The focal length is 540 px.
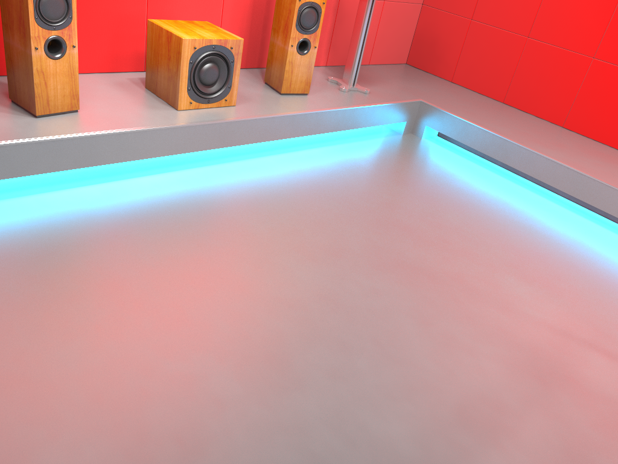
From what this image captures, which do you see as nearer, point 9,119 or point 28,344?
point 28,344

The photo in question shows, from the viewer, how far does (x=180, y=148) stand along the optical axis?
2624 mm

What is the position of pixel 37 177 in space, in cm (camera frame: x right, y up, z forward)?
(-121, 24, 239)

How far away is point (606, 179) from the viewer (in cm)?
308

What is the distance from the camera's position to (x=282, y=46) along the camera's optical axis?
3.18 m

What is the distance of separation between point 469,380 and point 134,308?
1.14 metres

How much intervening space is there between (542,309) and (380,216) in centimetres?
86

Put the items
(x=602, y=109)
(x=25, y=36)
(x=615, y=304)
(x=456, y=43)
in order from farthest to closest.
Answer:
(x=456, y=43)
(x=602, y=109)
(x=615, y=304)
(x=25, y=36)

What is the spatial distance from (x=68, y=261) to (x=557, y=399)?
1.77 meters

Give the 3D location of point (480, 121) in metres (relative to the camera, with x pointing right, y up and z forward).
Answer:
(1.16, 0.75, 3.62)

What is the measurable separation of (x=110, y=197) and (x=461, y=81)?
3149 millimetres

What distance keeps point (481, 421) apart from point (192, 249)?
4.02 feet

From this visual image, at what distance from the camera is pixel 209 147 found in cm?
274

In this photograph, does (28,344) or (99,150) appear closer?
(28,344)

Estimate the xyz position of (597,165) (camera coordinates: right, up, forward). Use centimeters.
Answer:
(177, 41, 328)

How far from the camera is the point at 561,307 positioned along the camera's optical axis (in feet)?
7.53

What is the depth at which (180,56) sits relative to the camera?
2587 mm

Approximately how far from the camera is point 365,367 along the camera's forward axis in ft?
5.76

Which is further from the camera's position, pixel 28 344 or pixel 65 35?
pixel 65 35

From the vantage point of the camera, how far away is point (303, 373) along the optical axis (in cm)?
168

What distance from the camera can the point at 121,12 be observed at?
9.50 feet

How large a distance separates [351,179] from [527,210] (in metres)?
1.05

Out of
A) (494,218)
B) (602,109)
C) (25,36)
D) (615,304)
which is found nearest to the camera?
(25,36)
